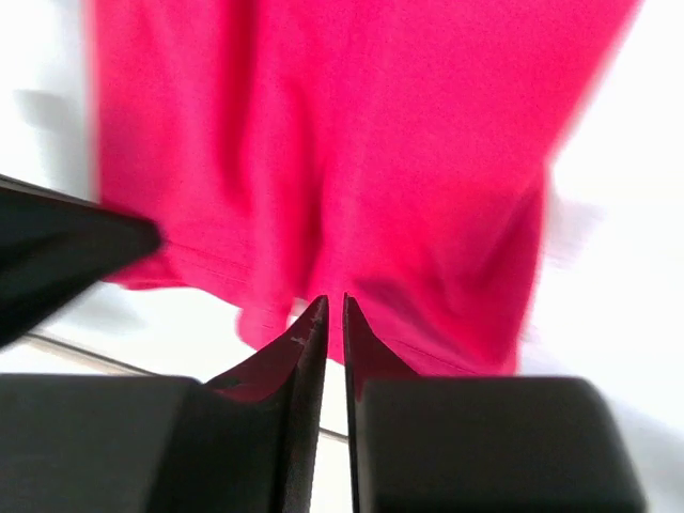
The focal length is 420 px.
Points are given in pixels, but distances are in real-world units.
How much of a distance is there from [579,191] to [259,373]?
124 mm

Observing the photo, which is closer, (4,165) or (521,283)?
(521,283)

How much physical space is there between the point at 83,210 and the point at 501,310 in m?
0.164

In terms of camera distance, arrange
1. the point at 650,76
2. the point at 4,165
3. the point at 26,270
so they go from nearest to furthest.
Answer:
the point at 650,76 < the point at 26,270 < the point at 4,165

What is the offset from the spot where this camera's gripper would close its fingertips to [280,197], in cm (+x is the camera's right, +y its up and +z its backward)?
(-2.1, 4.0, -0.8)

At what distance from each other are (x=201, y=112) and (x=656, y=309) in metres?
0.182

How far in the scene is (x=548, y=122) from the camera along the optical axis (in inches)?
4.98

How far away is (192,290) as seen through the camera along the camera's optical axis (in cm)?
20.9

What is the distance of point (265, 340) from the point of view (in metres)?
0.184

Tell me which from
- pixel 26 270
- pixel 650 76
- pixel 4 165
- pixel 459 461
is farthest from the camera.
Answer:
pixel 4 165

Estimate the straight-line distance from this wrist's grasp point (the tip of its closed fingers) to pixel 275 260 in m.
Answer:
0.035

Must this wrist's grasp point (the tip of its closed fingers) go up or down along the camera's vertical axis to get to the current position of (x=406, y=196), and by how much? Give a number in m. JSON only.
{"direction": "up", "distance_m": 0.039}

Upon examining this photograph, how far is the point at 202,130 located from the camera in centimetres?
15.2

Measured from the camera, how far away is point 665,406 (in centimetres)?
17.0

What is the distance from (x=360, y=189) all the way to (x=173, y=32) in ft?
0.273

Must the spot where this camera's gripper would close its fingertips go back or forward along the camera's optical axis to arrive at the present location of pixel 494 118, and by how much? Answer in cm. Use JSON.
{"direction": "back", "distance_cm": 2.1}

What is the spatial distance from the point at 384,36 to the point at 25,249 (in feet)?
0.487

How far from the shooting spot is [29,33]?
6.78 inches

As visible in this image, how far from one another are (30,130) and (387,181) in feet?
0.567

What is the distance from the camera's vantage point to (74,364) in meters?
0.255

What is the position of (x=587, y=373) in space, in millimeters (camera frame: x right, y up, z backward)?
(98, -50, -172)

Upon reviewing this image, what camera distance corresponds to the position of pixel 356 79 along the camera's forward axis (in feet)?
0.442

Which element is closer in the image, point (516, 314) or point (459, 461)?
point (459, 461)

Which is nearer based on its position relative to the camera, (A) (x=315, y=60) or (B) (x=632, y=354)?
(A) (x=315, y=60)

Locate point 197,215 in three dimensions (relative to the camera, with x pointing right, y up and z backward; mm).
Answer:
(-64, 16, -173)

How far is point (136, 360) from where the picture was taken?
0.243 meters

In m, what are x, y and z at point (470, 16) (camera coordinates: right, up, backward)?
(0.034, 0.068, -0.119)
